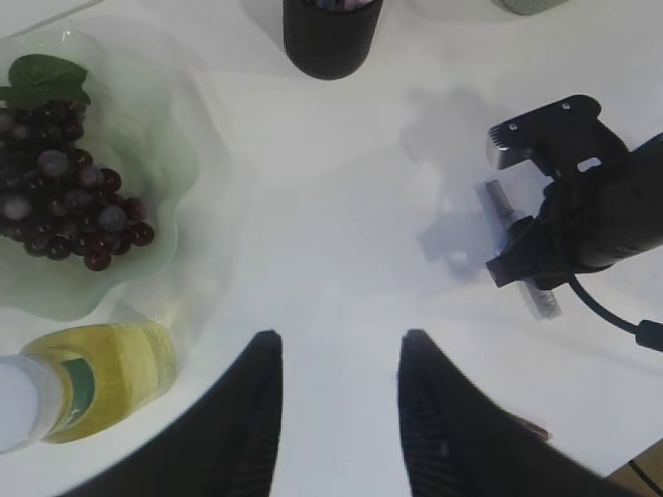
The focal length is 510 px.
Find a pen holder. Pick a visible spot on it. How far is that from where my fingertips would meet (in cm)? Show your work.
Where the fingertips would meet: at (341, 365), depth ≈ 12.0 cm
Pen holder: at (332, 36), depth ≈ 39.9 cm
Ahead = object depth − fingertip depth = 39.9 − 12.0 = 27.9 cm
Right of the fingertips ≈ -0.2 cm
Down from the fingertips ≈ -18.4 cm
Distance = √(ahead² + right² + down²) = √(27.9² + (-0.2)² + (-18.4)²) = 33.4 cm
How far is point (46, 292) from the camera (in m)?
0.382
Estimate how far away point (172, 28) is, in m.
0.465
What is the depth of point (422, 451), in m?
0.096
